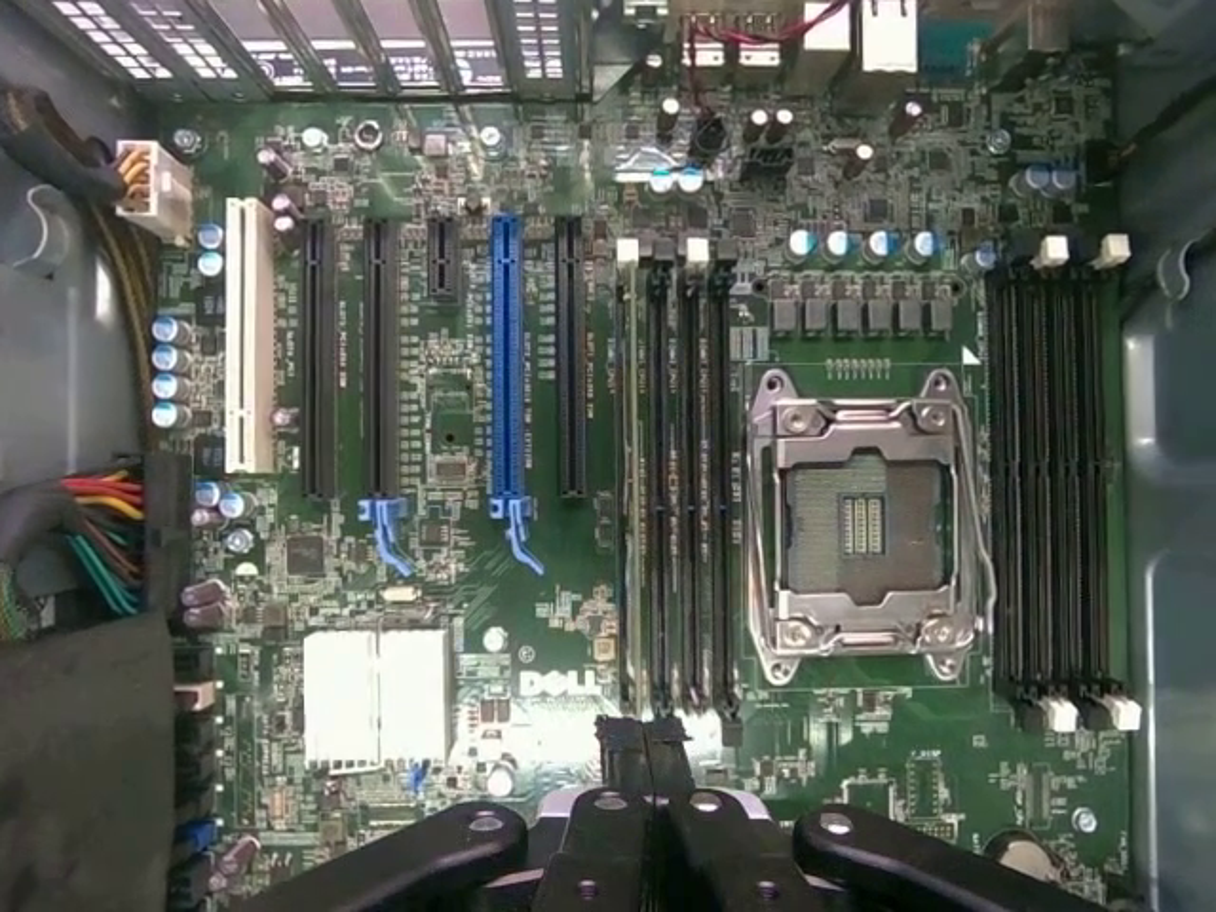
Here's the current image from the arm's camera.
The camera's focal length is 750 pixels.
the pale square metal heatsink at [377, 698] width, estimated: 4.5 centimetres
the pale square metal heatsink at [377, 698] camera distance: 23.6 centimetres
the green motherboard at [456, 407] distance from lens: 24.8 centimetres
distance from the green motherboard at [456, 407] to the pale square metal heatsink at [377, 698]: 9.6 centimetres
